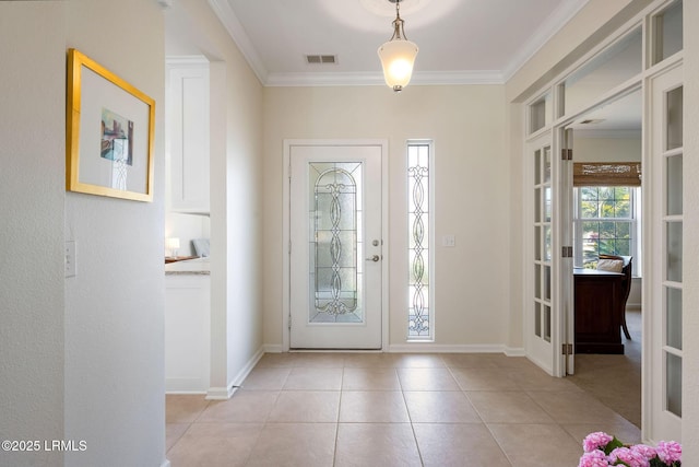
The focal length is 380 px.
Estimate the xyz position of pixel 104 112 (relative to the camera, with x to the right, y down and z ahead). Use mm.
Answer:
(-911, -450, 1419)

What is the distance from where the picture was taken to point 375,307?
152 inches

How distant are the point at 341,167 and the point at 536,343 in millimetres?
2495

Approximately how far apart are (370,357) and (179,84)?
9.49 ft

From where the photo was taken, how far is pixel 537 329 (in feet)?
11.6

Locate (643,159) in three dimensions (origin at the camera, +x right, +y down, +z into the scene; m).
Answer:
(1.66, -0.42, 2.15)

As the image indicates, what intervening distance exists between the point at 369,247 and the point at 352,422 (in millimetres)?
1802

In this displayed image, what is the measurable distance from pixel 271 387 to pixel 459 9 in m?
3.11

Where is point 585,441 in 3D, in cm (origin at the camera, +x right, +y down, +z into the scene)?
(77, 67, 124)

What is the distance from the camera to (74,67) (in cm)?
126

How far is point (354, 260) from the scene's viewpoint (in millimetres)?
3891

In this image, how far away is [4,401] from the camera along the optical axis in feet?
2.44

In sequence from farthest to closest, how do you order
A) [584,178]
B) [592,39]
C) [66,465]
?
[584,178], [592,39], [66,465]

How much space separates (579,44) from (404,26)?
1214 mm

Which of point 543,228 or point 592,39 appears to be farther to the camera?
point 543,228

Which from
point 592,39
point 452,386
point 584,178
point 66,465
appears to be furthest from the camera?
point 584,178

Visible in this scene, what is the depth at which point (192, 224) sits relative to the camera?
3.85 m

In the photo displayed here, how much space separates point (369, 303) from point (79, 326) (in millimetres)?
2824

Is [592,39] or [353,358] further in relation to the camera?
[353,358]

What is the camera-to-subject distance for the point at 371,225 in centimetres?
386

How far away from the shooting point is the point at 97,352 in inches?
55.2

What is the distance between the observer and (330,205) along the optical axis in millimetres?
3893
